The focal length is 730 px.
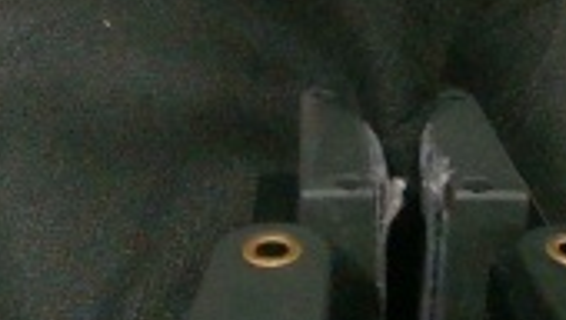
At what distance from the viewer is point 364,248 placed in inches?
3.19

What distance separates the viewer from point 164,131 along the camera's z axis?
0.12 meters

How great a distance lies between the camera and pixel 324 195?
0.261 feet

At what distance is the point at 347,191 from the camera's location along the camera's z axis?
0.08 m

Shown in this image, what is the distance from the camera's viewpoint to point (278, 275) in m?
0.07
